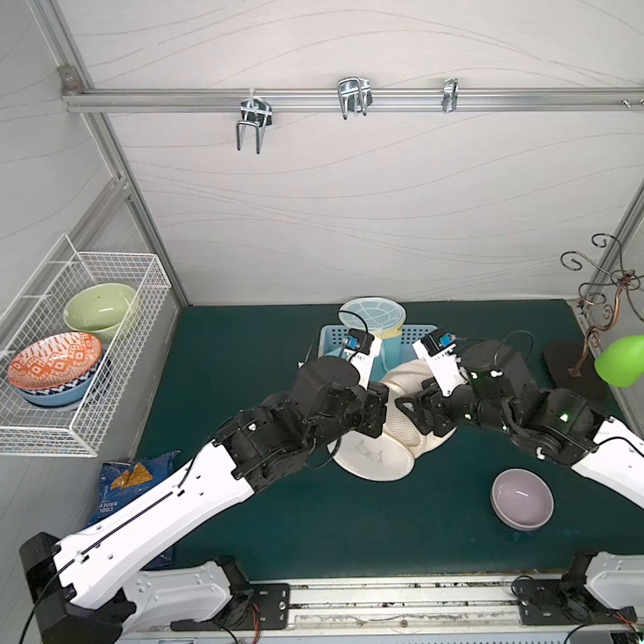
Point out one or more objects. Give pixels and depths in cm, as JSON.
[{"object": "green plastic wine glass", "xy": [625, 360], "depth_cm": 81.5}]
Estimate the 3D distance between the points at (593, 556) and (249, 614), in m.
0.581
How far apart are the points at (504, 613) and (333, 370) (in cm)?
58.1
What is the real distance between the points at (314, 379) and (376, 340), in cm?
14.8
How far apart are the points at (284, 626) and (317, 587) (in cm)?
8.1
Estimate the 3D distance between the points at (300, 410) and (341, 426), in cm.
5.3
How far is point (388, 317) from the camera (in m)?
1.095
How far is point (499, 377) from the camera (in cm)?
49.5
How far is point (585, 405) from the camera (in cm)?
49.7
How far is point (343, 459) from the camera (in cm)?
79.6
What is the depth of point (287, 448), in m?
0.467
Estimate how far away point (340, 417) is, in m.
0.500
